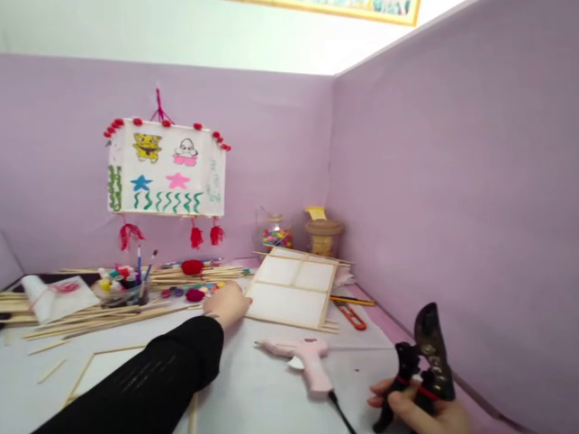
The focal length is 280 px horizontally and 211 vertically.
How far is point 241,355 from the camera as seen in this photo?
0.420 m

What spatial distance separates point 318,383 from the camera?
34.8cm

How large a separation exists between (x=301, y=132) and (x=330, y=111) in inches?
3.70

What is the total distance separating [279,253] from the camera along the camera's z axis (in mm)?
668

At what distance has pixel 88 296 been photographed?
0.567 metres

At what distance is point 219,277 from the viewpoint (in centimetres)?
67.6

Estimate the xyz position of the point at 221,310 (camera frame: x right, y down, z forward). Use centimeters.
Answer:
(-10.6, 19.3, 42.4)

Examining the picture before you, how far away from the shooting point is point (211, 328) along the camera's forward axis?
36.9 centimetres

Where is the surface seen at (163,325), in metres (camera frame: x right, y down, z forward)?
(-0.238, 0.272, 0.512)

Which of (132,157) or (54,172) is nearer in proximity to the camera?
(132,157)

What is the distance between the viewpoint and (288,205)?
2.472 ft

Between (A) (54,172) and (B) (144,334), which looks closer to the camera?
(B) (144,334)

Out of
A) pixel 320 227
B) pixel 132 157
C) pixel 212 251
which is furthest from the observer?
pixel 212 251

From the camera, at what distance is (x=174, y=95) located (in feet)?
2.148

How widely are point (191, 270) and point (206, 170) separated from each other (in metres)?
0.350

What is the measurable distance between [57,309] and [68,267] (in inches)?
8.61

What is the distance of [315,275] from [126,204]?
1.300ft

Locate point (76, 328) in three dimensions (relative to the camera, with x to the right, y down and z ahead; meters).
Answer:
(-0.382, 0.266, 0.488)

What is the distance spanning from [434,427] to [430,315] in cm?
13.1

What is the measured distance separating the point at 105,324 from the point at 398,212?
23.21 inches

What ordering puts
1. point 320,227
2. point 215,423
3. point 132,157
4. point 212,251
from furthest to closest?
point 212,251, point 320,227, point 132,157, point 215,423

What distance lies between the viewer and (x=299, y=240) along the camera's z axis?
778mm
